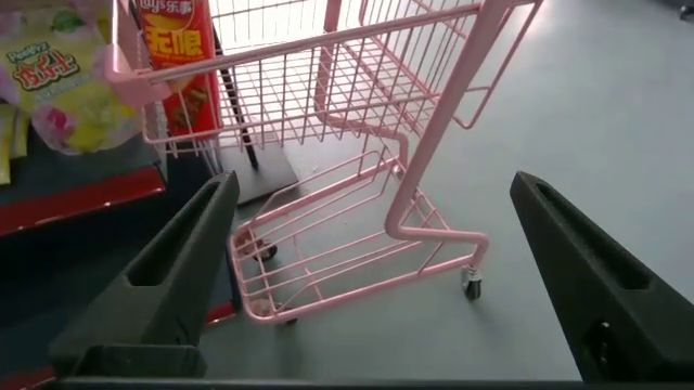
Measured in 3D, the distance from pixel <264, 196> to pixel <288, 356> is 52 cm.
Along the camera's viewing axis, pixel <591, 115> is 143 cm out.
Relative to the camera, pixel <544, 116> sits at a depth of 142 cm.
